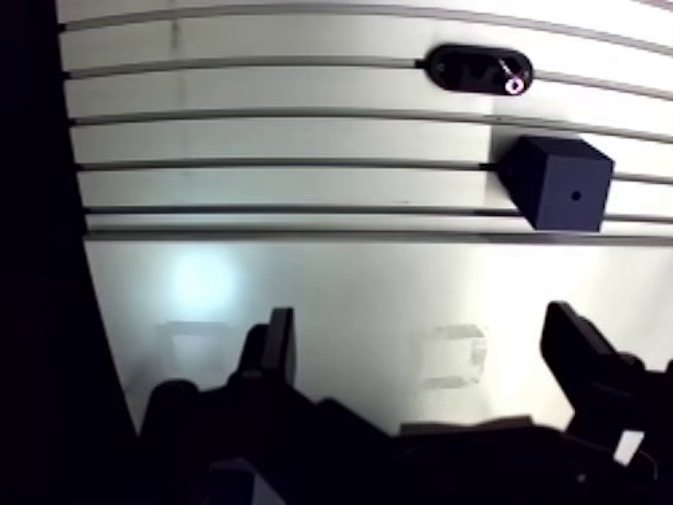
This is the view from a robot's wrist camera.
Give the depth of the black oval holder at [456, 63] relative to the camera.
17.5 inches
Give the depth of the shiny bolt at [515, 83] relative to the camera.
17.7 inches
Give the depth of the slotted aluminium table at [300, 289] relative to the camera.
21.9 inches
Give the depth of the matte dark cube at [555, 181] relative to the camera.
17.2 inches
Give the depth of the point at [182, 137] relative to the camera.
19.0 inches
